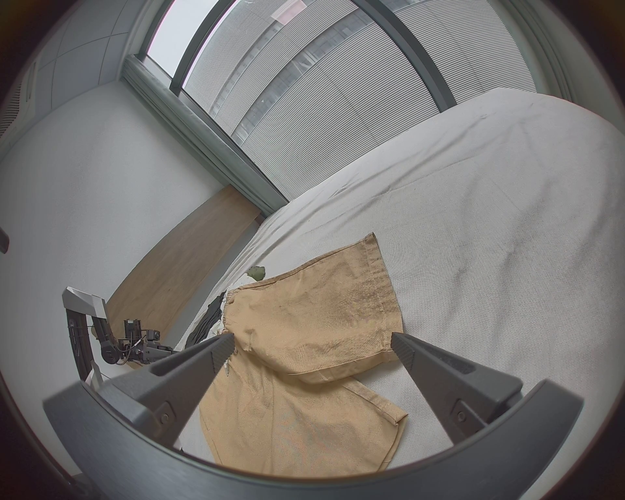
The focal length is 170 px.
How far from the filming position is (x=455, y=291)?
0.491 feet

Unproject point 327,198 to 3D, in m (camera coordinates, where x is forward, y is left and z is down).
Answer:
(0.714, -0.068, -0.226)

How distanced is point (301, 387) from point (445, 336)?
18.4 centimetres

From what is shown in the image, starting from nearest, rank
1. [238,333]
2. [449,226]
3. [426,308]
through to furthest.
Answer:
[426,308], [449,226], [238,333]

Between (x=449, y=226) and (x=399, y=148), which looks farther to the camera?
(x=399, y=148)

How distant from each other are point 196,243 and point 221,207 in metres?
0.369

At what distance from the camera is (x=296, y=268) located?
17.42 inches

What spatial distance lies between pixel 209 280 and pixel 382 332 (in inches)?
46.27

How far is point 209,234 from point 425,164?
1.293m

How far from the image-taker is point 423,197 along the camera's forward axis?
11.52 inches

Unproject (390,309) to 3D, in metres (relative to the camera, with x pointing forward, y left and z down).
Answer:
(0.189, -0.096, 0.072)

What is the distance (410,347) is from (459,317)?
120mm

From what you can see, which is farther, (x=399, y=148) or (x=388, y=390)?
(x=399, y=148)

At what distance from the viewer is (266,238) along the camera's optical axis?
0.938m

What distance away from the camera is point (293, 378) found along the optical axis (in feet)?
0.671

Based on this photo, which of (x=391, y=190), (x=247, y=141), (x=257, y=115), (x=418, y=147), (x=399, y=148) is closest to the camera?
(x=391, y=190)

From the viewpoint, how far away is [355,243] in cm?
34.2

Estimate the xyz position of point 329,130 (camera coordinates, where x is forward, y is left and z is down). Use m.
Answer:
(0.982, -0.119, -0.801)

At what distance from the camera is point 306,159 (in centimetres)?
116.8

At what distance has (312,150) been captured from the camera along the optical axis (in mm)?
1110

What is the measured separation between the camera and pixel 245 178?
49.69 inches

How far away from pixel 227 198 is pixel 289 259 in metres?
1.117

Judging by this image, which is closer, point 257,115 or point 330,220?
point 330,220
